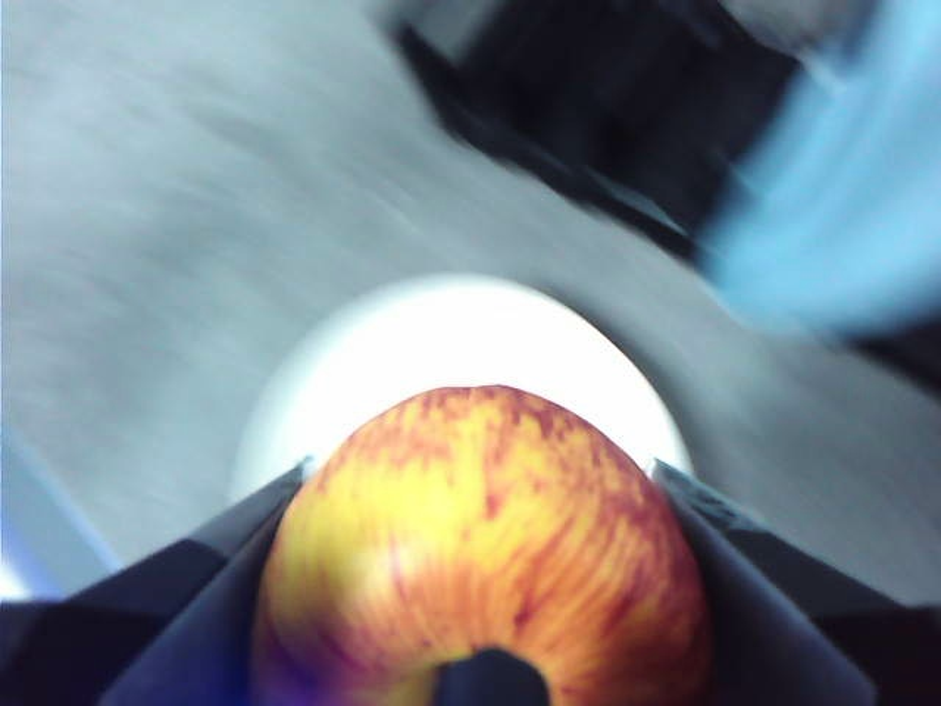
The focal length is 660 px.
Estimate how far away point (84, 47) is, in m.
0.472
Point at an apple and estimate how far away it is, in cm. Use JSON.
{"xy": [478, 521], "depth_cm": 8.2}
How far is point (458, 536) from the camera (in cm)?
8.1
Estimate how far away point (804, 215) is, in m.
0.194
